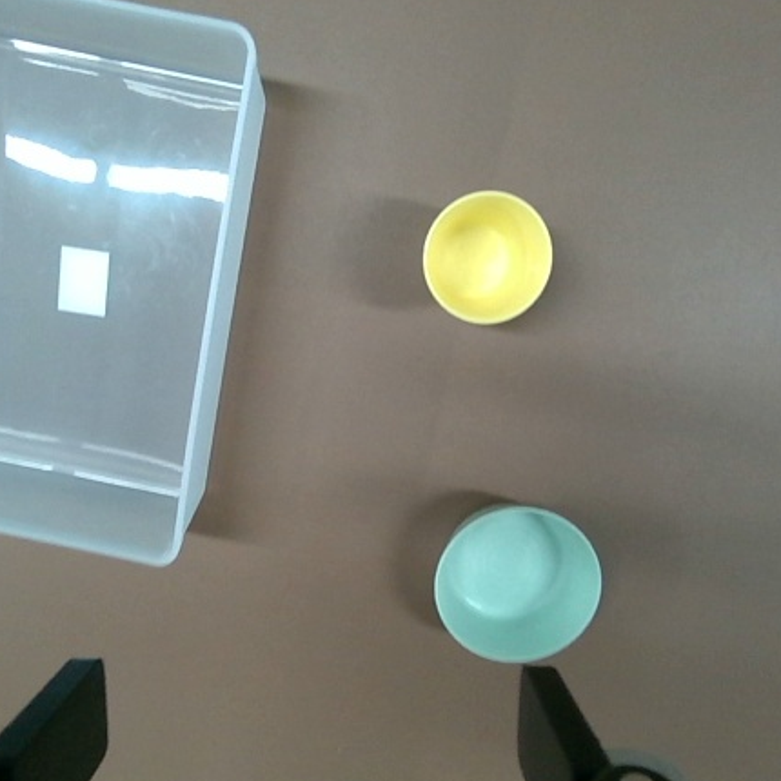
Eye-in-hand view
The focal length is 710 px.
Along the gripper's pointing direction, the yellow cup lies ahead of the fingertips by 13.6 inches.
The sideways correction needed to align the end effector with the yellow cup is 4.0 inches to the right.
